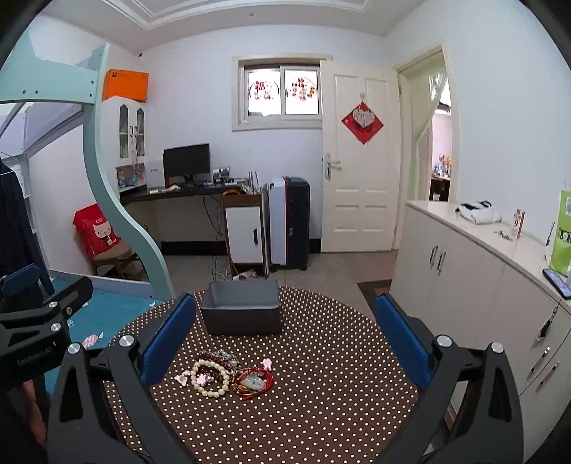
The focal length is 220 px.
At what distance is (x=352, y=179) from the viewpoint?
6.853 ft

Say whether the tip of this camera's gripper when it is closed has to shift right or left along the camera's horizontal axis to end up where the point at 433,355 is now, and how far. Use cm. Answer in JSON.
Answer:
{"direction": "right", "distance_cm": 5.3}

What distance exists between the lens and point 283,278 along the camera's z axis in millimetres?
1893

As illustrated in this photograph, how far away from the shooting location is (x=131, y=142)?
5.608 ft

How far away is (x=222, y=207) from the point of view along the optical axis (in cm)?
163.5

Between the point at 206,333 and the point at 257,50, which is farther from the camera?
the point at 257,50

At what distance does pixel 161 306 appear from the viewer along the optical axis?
45.4cm

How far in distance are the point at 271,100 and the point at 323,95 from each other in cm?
57.5

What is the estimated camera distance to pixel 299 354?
0.342 meters

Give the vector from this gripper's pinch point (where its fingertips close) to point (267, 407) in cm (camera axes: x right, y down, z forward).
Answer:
(-2.6, 21.2, 11.3)

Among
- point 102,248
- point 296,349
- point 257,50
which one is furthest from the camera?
point 257,50

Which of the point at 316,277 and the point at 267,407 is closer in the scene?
the point at 267,407

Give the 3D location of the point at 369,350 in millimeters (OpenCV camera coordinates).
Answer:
(152, 211, 338)

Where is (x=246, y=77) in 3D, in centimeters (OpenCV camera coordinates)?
(-42.0, -168.9, 192.5)

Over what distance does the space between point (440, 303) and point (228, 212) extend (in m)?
1.525

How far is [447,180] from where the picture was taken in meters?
4.313

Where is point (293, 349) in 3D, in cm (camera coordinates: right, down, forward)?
(1.5, 20.6, 35.5)

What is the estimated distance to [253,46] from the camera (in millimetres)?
1693

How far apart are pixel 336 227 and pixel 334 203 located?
0.263m

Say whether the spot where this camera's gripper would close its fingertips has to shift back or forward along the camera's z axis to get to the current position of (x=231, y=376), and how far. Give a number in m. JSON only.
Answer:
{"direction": "forward", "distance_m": 0.158}

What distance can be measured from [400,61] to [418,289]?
243.8 cm

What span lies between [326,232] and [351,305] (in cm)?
93.8

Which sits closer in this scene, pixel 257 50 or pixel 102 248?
pixel 102 248

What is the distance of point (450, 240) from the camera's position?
0.794m

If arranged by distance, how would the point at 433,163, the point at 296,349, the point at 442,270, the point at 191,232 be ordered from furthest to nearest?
1. the point at 433,163
2. the point at 191,232
3. the point at 442,270
4. the point at 296,349

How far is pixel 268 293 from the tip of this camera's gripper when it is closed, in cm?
34.8

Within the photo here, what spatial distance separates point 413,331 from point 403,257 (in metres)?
1.358
